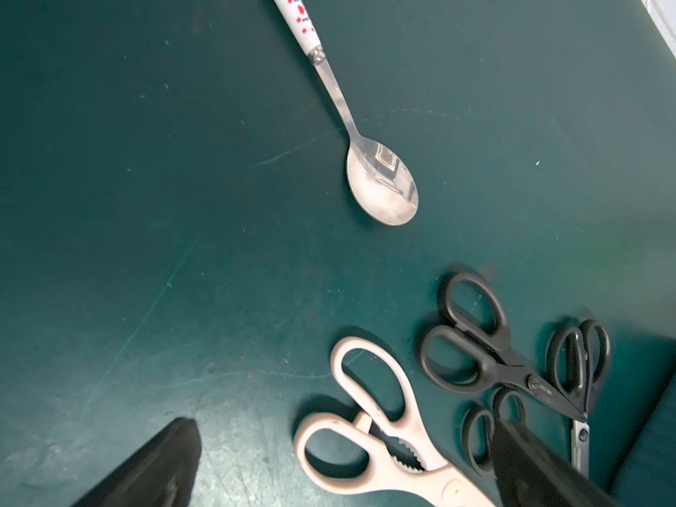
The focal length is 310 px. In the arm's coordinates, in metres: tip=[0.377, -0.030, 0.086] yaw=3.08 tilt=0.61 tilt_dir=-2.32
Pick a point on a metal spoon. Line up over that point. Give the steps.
Metal spoon: at (380, 186)
Spot straight below the gripper: (288, 364)
Error right in the image ≈ 0.047 m
Error up in the image ≈ 0.089 m
Image right, in the arm's axes = (cos(yaw), sin(yaw)) = (cos(3.08), sin(3.08)) = (-0.998, 0.062)
Image up, in the arm's axes = (-sin(yaw), cos(yaw)) = (-0.062, -0.998)
Move = error right * image right + error up * image up = 0.047 * (-0.998, 0.062) + 0.089 * (-0.062, -0.998) = (-0.052, -0.086) m
New position = tip + move = (0.377, -0.030) + (-0.052, -0.086) = (0.325, -0.116) m
Distance to move = sqrt((-0.052)^2 + (-0.086)^2) = 0.100 m
Lined up before the move (within 0.02 m)? 0.100 >= 0.02, so no
